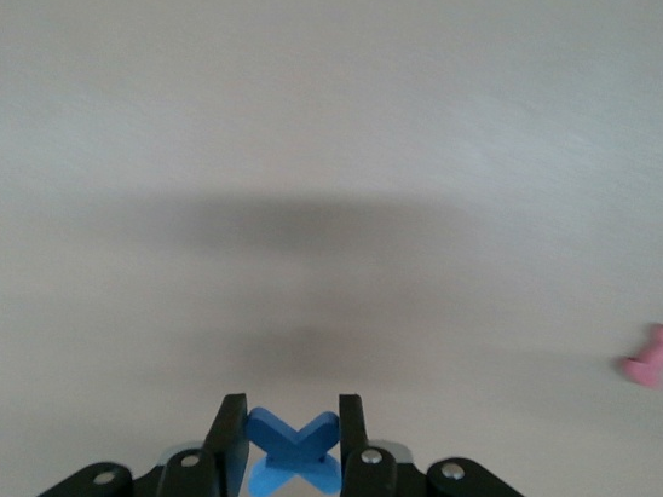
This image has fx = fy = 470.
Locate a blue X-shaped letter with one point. (292,449)
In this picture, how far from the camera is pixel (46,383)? 30.2 cm
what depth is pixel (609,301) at 23.1 cm
